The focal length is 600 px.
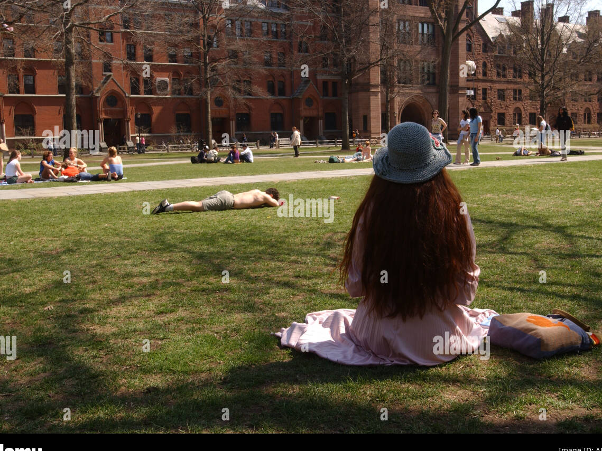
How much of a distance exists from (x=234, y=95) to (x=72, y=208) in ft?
119

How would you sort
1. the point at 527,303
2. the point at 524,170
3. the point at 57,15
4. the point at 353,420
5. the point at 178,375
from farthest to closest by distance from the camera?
the point at 57,15
the point at 524,170
the point at 527,303
the point at 178,375
the point at 353,420

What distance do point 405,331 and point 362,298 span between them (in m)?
0.41

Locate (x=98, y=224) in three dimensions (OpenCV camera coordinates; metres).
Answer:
(-3.33, -0.01, 9.92)

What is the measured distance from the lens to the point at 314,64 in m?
62.6

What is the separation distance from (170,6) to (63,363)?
48157 millimetres

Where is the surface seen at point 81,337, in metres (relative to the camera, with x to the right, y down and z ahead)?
(-1.72, 0.88, 4.72)

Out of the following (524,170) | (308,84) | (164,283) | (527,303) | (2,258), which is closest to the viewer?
(527,303)

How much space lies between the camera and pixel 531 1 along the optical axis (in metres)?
63.5

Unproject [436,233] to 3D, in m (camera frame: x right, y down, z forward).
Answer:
(0.85, 0.05, 3.79)

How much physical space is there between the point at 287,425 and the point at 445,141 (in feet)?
152

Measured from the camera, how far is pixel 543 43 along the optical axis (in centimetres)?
5895

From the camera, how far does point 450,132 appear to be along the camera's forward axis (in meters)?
63.9

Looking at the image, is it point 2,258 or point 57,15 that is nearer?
point 2,258

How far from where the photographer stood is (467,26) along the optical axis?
31.2 m

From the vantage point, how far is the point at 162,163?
29.2 metres

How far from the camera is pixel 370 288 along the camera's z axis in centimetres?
403

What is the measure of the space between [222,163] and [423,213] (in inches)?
985

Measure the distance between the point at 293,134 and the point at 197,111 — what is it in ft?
98.2

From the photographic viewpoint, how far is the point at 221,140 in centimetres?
6222

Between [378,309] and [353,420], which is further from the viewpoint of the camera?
[378,309]

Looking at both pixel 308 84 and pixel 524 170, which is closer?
pixel 524 170

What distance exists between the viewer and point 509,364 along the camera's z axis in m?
4.01
